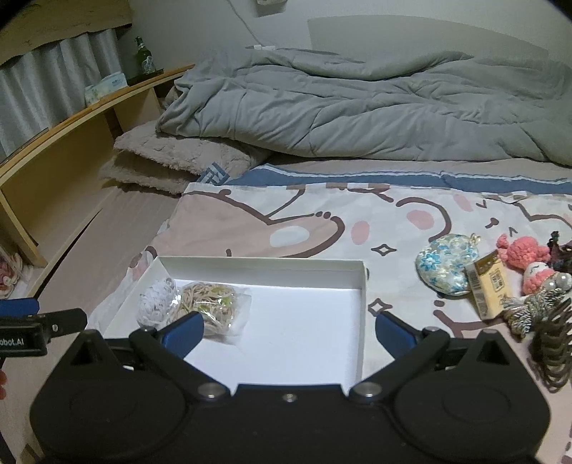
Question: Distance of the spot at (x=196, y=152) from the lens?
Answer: 0.605 m, roughly.

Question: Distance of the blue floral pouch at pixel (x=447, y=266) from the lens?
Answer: 0.299 m, roughly.

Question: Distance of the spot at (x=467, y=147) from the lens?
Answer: 0.530 m, roughly.

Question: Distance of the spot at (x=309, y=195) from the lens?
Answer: 0.491 m, roughly.

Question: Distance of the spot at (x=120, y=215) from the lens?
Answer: 0.611 m, roughly.

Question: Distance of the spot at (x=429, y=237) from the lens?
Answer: 0.370 m, roughly.

